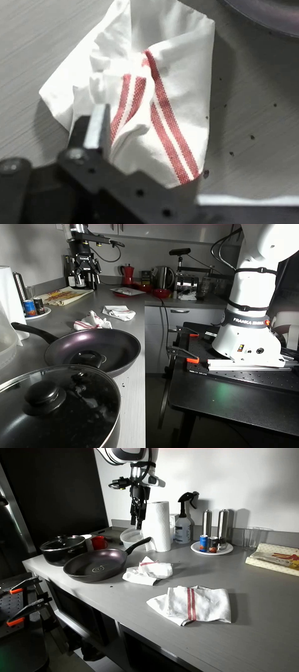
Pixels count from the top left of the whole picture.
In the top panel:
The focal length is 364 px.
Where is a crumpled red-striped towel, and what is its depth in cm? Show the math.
Position in the image: (179, 86)
Edges: (87, 34), (209, 129)
Apparent size = sqrt((209 - 87)**2 + (129 - 34)**2) = 155 px
Physical size ~ 15.4 cm
Distance = focal length * physical size / apparent size = 364 * 15.4 / 155 = 36.2 cm
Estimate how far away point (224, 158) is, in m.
0.39
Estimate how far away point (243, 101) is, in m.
0.39
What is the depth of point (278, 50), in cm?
38.1
